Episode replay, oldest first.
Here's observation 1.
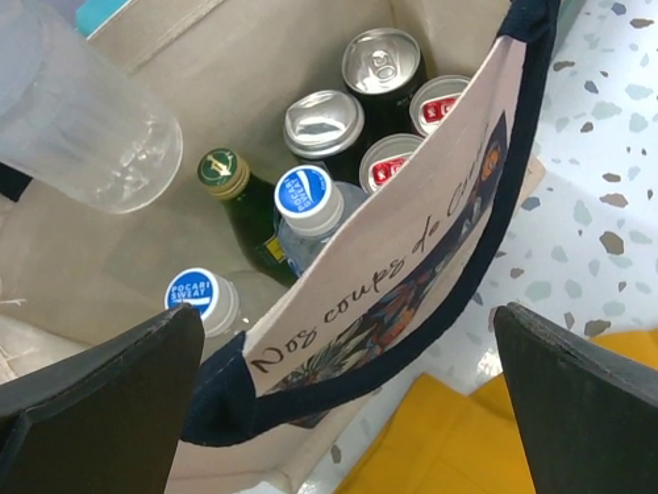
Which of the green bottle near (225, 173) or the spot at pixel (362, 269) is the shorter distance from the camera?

The spot at pixel (362, 269)

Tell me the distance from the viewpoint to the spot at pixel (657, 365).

332 mm

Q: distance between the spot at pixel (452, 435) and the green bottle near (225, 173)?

221 mm

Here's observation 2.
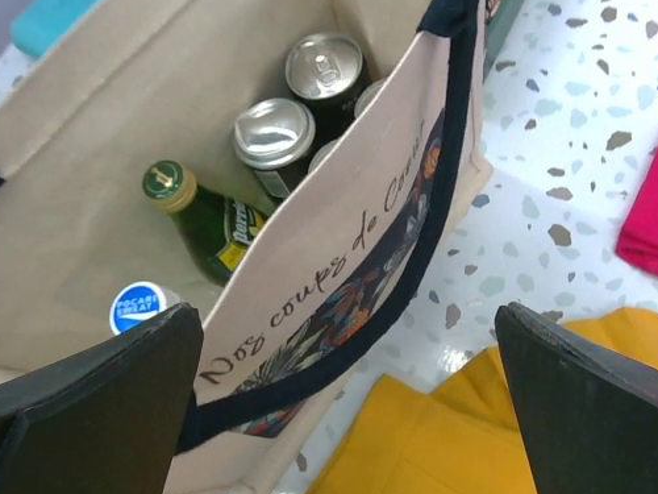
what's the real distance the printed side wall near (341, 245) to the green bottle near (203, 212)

117 mm

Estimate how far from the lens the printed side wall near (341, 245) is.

242 mm

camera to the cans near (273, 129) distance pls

337 mm

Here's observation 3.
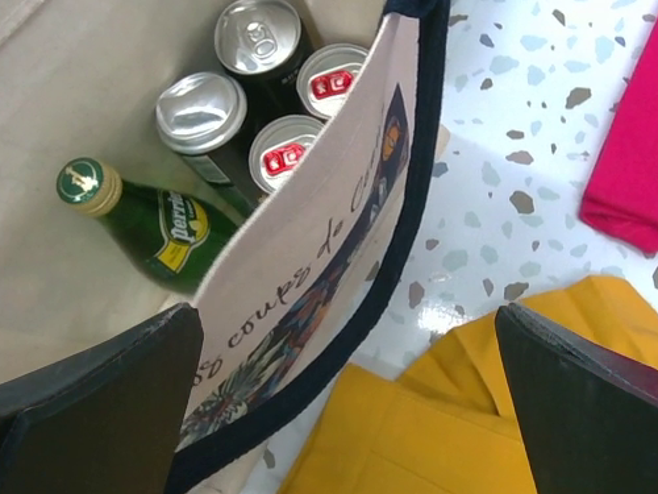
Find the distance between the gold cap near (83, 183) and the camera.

255 mm

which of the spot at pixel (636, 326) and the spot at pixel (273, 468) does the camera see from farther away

The spot at pixel (273, 468)

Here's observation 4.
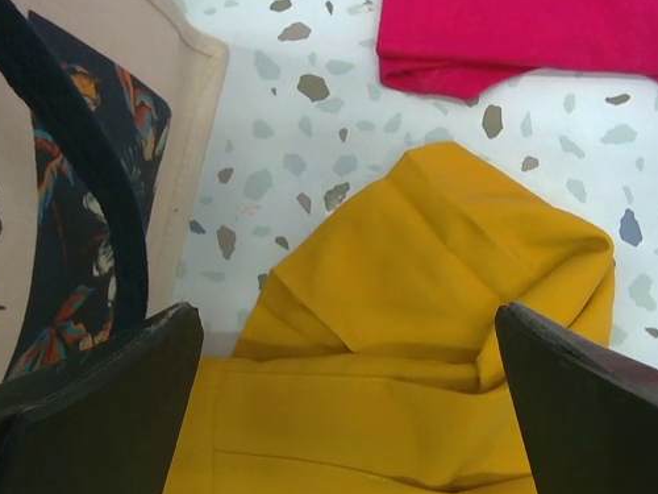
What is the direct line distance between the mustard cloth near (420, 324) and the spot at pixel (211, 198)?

153 mm

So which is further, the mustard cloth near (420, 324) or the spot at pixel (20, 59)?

The mustard cloth near (420, 324)

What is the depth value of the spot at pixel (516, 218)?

260 mm

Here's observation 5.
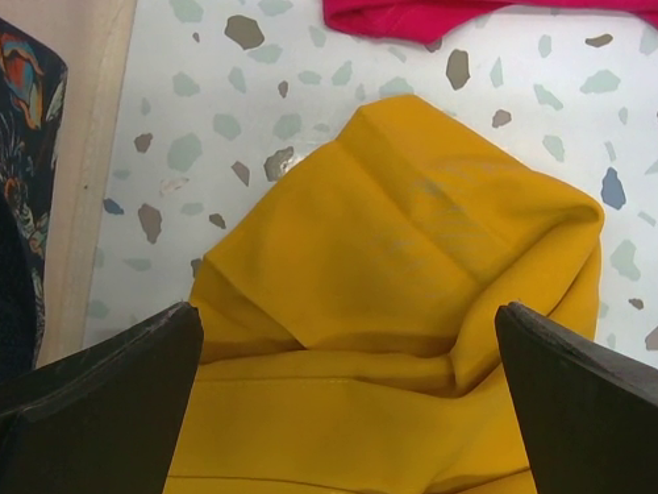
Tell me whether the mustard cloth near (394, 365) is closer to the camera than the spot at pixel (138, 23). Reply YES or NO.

YES

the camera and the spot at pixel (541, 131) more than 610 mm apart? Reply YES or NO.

NO

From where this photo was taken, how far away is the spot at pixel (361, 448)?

221 mm

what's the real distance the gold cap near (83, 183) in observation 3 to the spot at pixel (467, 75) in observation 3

322 mm

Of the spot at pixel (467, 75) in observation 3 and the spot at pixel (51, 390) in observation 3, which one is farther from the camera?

The spot at pixel (467, 75) in observation 3

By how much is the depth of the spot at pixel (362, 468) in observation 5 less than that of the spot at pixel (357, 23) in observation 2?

121 mm

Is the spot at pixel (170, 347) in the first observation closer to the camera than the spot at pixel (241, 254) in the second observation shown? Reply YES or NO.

YES

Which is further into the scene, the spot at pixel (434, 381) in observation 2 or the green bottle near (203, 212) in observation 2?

The spot at pixel (434, 381) in observation 2

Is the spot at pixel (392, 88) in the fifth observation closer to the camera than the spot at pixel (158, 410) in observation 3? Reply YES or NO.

NO

